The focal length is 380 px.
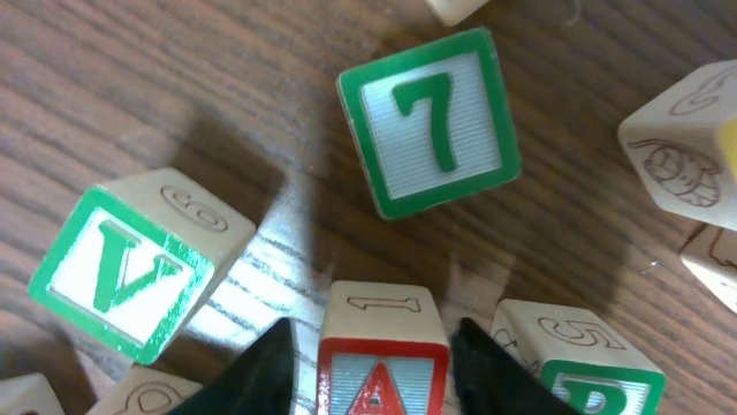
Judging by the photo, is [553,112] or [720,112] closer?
[720,112]

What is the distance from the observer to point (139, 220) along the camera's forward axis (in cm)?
7.5

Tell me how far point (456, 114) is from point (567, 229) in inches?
2.37

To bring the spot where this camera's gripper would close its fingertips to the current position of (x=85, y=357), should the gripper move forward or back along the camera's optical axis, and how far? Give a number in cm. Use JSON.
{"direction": "forward", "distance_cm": 1.9}

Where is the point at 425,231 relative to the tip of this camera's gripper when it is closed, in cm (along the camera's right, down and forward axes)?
(1.6, -2.7, 1.2)

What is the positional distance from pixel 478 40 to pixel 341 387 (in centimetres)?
7.7

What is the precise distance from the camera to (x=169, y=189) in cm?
9.0

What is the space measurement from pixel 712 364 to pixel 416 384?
0.348 feet

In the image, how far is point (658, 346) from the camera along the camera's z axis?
0.117m

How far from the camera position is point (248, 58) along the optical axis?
0.316 ft

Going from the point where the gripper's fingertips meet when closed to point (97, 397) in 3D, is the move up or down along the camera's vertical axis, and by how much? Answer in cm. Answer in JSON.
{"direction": "down", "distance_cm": 2.6}

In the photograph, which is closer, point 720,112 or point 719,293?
point 720,112

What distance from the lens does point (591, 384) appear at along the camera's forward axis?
85mm

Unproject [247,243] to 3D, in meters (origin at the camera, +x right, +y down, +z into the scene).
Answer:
(-0.034, 0.010, 0.101)

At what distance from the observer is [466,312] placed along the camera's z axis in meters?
0.113

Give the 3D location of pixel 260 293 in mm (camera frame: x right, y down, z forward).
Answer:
(-33, 25, 111)

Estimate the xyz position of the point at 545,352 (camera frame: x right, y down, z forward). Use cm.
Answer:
(4.1, 3.4, 8.7)

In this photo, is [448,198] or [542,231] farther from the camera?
[542,231]

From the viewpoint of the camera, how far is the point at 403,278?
0.363ft

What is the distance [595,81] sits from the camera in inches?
3.90

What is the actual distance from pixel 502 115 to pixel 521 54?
3.7 centimetres

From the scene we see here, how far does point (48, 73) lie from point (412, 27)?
0.312 feet

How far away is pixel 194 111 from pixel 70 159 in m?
0.037

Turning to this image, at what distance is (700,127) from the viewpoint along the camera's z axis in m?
0.078

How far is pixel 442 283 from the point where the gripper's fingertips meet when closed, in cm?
3.0
